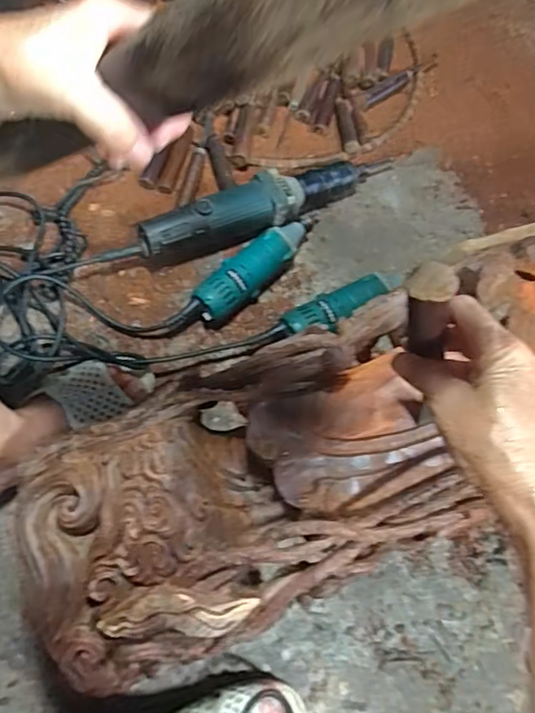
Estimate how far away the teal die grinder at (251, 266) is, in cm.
72.8
